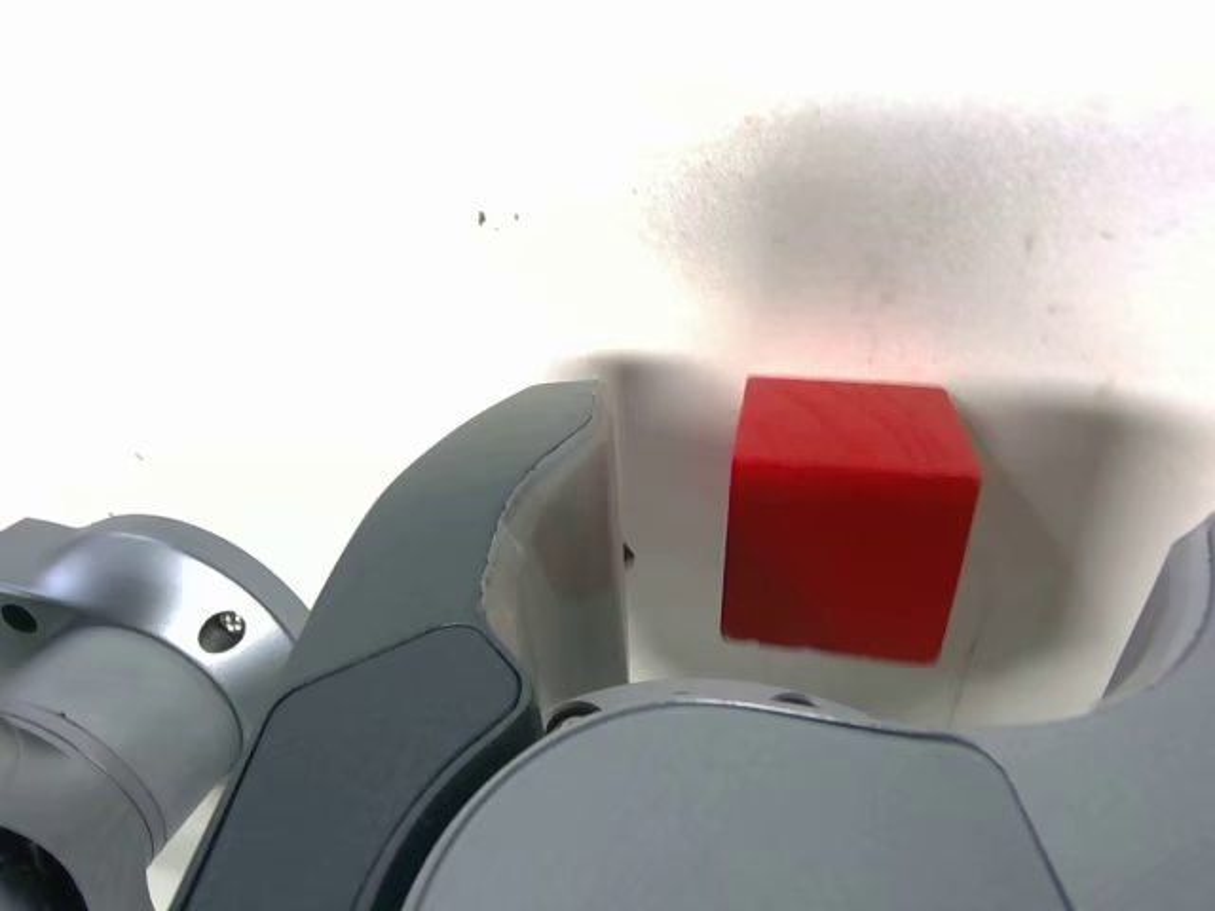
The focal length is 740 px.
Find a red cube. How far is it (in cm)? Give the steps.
Pixel: (855, 475)
Endpoints: (729, 500), (968, 530)
Size in pixels = sqrt((968 - 729)^2 + (530 - 500)^2) = 241 px
Real size ≈ 3.8 cm
Depth = focal length * real size / size in pixels = 740 * 3.8 / 241 = 11.7 cm
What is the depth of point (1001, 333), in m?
0.14
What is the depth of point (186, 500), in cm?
21.6
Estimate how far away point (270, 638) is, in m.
0.22
